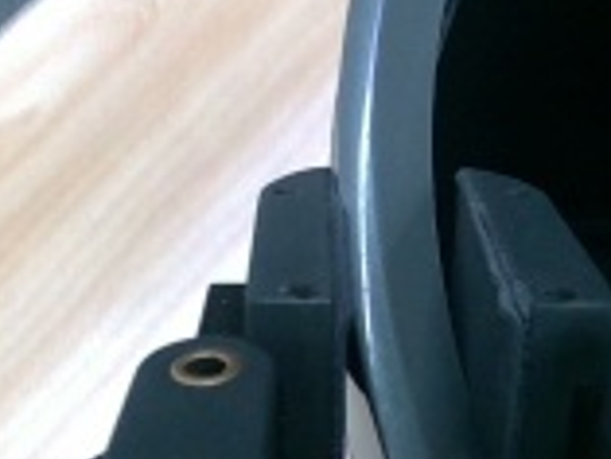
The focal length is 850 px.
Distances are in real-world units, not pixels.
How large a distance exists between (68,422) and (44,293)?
0.061m

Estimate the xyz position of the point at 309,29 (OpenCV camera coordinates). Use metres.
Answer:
(0.003, -0.102, 0.436)

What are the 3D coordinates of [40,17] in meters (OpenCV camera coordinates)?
(-0.135, -0.109, 0.444)

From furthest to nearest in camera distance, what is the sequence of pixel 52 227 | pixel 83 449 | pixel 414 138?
pixel 52 227 > pixel 83 449 > pixel 414 138

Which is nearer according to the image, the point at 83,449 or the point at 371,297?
the point at 371,297

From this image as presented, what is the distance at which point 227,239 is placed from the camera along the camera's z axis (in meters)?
0.399

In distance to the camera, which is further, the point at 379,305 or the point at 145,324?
the point at 145,324

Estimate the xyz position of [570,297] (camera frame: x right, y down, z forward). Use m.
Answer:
(0.025, 0.006, 0.078)

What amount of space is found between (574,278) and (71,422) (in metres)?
0.327

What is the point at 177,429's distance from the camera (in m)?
0.066

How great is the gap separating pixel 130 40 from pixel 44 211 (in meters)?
0.099

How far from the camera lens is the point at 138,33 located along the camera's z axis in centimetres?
43.8

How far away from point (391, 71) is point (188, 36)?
34.5cm

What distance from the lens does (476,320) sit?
9.0cm

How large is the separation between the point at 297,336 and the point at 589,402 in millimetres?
29

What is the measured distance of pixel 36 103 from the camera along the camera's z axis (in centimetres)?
42.6

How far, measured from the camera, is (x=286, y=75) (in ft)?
1.402

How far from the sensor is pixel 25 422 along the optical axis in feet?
1.222

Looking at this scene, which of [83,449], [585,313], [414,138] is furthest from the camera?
[83,449]

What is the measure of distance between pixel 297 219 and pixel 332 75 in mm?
339

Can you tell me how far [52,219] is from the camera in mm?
405

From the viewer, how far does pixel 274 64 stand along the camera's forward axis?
1.411 ft

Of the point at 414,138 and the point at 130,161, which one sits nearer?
the point at 414,138
